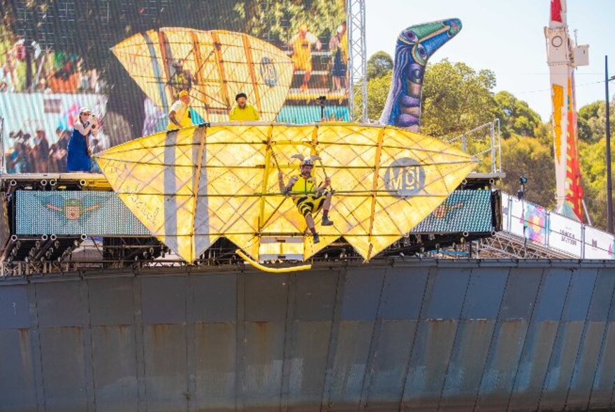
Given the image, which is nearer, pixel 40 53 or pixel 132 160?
pixel 132 160

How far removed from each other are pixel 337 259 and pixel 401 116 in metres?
15.5

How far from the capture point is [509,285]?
3142 centimetres

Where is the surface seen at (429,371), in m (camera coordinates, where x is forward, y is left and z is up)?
(31.02, -2.92, -3.96)

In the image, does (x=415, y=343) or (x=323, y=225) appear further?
(x=415, y=343)

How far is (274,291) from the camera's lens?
2914 centimetres

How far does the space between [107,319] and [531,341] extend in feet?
34.8

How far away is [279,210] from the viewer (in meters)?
25.8

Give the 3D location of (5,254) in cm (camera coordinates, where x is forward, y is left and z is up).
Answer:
(3000, 699, -113)

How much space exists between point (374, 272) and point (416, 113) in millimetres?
15694

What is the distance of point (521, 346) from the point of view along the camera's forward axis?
3206 centimetres

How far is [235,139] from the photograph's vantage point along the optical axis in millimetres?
25297

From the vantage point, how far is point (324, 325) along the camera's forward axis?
29734 millimetres

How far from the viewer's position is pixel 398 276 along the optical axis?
30109 mm

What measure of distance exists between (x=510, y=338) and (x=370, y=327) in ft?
12.9

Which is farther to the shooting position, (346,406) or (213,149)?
(346,406)

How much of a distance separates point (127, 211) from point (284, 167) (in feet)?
12.8

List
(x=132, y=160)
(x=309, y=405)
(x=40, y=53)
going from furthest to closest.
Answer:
(x=40, y=53), (x=309, y=405), (x=132, y=160)

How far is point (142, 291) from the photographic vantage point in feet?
94.0

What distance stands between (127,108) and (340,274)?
57.8ft

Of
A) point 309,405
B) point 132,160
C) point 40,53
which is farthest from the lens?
point 40,53

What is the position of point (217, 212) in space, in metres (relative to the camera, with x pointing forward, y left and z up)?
(25.78, 1.79, -0.13)

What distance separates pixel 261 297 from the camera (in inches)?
1145
